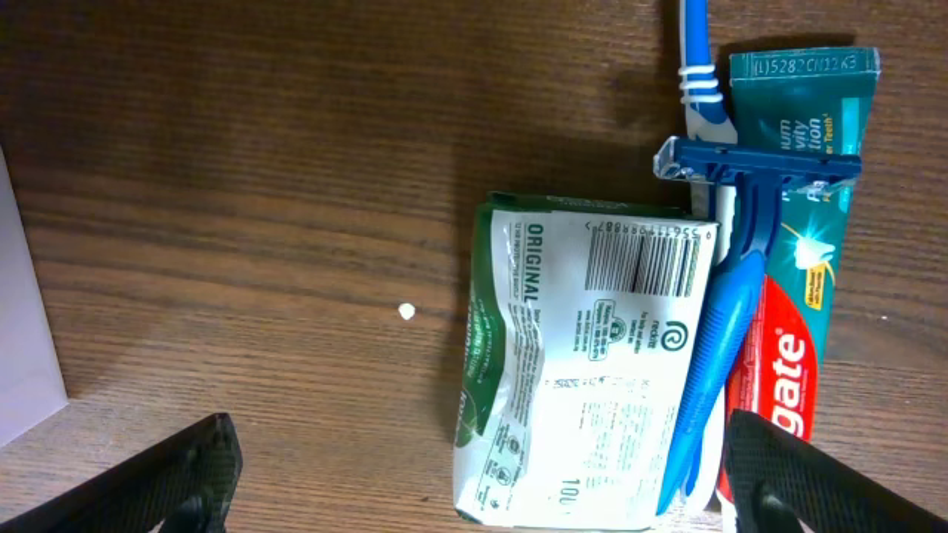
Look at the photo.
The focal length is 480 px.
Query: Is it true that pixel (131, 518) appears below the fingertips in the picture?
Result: Yes.
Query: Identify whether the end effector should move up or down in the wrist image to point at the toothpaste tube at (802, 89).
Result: Up.
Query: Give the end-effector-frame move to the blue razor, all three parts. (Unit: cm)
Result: 6.7 centimetres right, 4.5 centimetres up, 3.5 centimetres forward.
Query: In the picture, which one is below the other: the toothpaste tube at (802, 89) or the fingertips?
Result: The fingertips.
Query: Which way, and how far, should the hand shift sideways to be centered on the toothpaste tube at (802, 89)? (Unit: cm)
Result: 8.2 centimetres right.
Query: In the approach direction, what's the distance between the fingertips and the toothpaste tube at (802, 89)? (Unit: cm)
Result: 5.4 centimetres.
